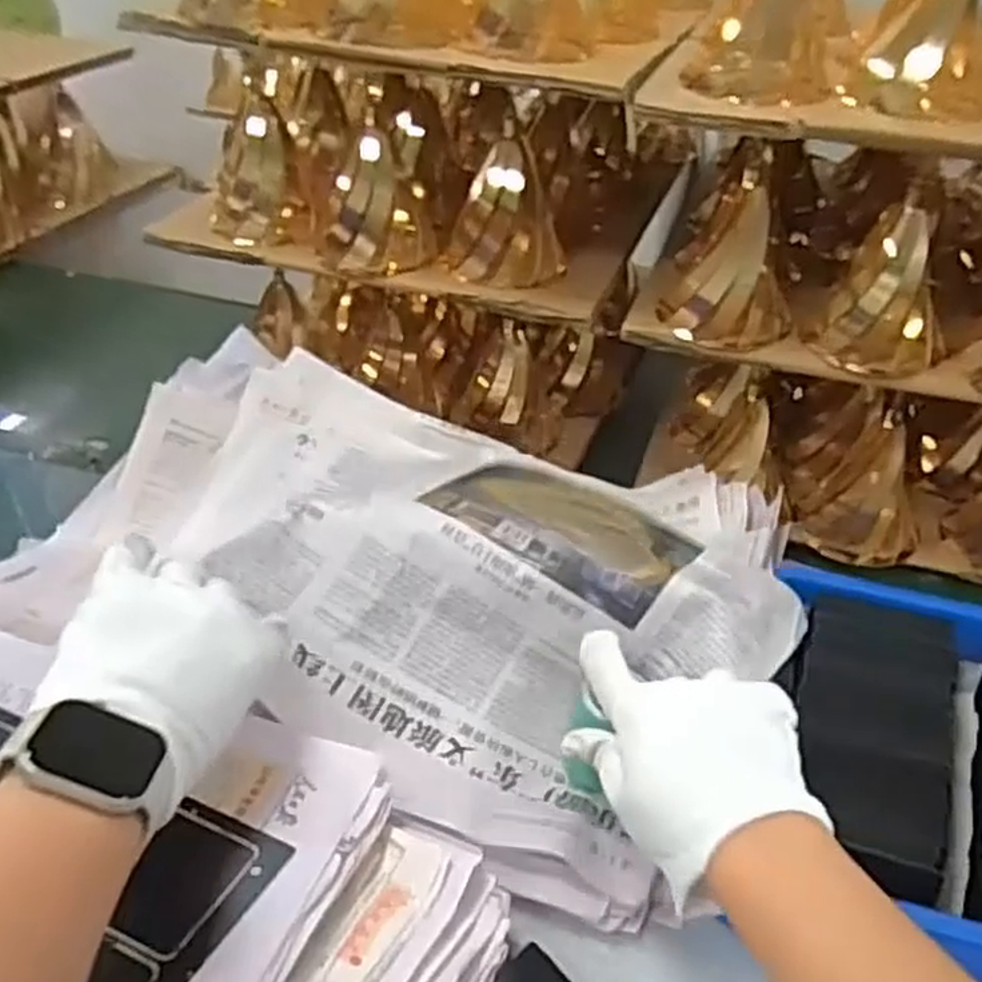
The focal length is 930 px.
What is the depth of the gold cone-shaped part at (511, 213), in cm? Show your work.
Edges: (511, 114), (511, 290)
Actual span ≈ 12.8 cm
Apparent span = 290 − 114 = 176 px
Distance = focal length × actual span ÷ apparent span = 930 × 12.8 ÷ 176 = 67.6 cm
